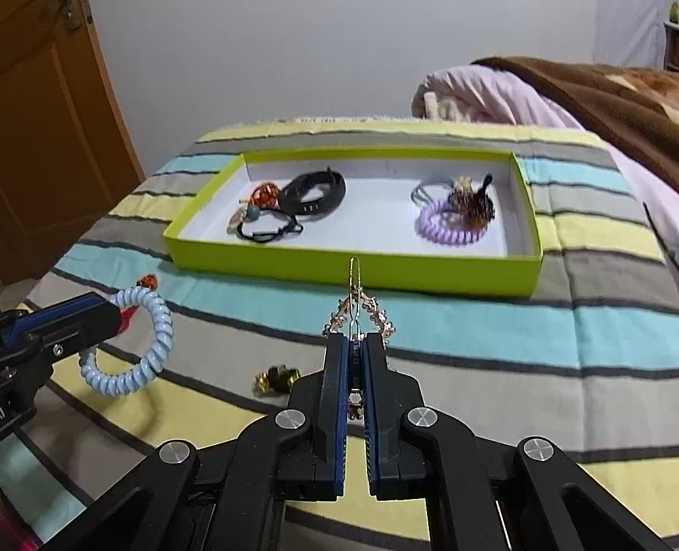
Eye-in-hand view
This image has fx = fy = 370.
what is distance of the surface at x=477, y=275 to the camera ~8.5 inches
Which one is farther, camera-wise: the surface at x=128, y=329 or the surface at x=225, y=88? the surface at x=225, y=88
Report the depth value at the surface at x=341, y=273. ~9.5 inches
